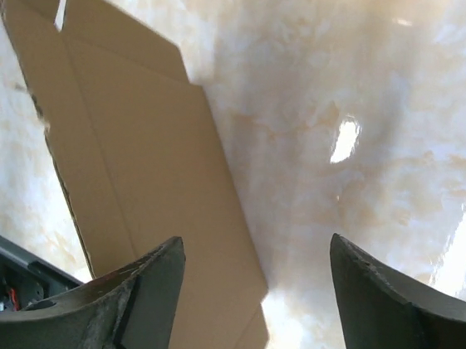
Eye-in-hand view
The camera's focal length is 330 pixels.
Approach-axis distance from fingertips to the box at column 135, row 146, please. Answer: 62 mm
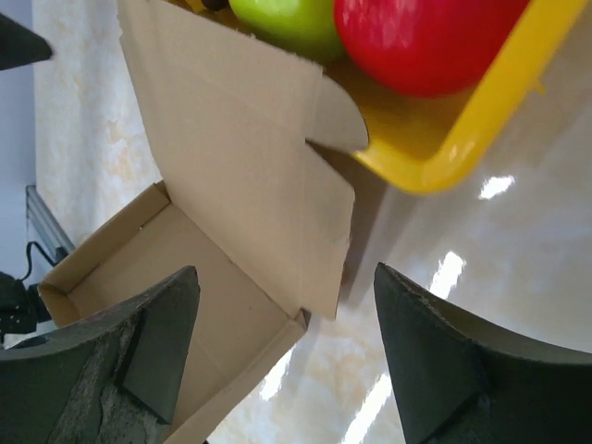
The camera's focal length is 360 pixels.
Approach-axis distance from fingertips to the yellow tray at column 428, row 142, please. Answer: 37 mm
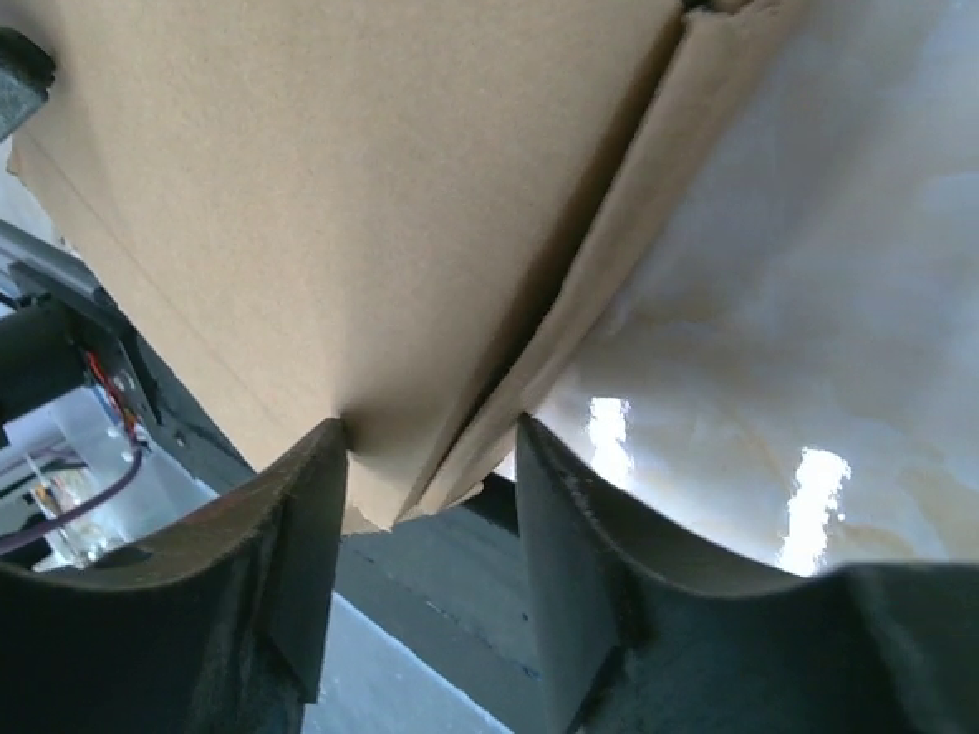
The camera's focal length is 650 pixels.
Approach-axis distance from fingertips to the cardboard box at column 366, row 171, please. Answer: 18 mm
